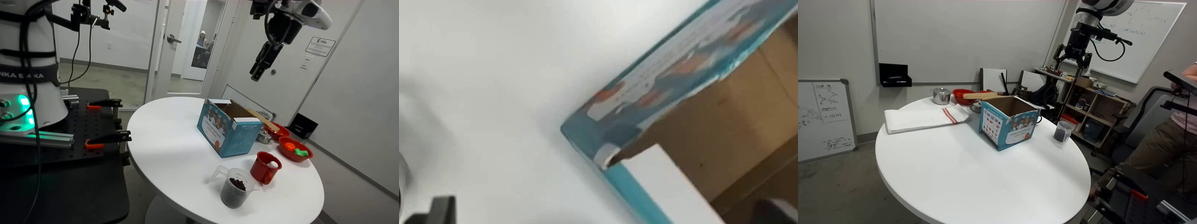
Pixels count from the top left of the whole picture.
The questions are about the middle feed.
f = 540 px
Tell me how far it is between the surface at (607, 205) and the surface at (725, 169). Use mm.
Estimated: 111 millimetres.

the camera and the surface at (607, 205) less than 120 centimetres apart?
yes

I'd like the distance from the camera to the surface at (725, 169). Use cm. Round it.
Around 51 centimetres.

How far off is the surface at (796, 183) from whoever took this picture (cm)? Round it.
Estimated at 47 centimetres.

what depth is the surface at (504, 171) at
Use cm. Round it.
Somewhere near 50 centimetres.

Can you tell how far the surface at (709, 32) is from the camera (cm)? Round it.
41 centimetres, roughly.

